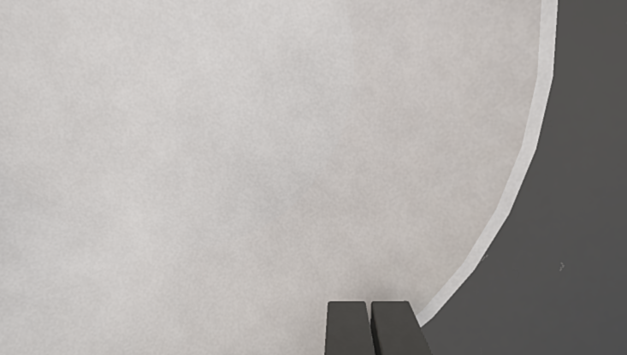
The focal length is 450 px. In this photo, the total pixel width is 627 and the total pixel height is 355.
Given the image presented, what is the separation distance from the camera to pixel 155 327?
0.111 m

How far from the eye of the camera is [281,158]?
0.110 metres

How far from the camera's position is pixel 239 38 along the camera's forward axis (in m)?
0.102

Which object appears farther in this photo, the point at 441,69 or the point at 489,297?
the point at 489,297

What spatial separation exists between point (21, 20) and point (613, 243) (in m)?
0.158

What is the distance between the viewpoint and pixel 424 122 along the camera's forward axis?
0.100 meters

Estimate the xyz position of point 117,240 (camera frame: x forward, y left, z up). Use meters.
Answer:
(0.114, 0.050, -0.016)

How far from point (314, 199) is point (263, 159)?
0.016 m

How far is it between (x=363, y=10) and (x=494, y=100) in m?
0.034

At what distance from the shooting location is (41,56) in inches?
4.00

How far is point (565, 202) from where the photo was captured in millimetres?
120

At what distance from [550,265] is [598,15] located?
0.215 ft

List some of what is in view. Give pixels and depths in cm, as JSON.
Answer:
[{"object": "plate", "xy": [227, 159], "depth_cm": 11.0}]

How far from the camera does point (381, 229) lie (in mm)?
105

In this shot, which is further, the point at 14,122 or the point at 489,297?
the point at 489,297

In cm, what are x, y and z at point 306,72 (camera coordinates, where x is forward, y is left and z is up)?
(10.4, 0.2, 2.4)

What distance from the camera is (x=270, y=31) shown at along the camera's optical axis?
102 millimetres
